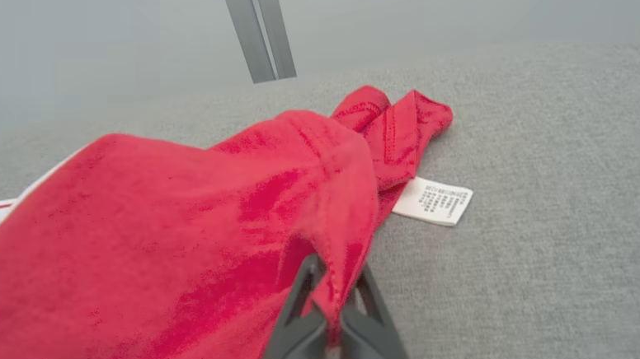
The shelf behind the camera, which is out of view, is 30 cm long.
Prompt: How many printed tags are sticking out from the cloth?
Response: One

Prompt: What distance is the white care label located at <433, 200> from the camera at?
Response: 19.6 cm.

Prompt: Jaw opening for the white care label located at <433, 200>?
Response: 3.1 cm.

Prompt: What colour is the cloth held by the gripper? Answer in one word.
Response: Red

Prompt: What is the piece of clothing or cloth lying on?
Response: It is lying on a grey fabric-like surface.

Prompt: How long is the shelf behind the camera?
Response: The shelf behind the camera is 30 cm long.

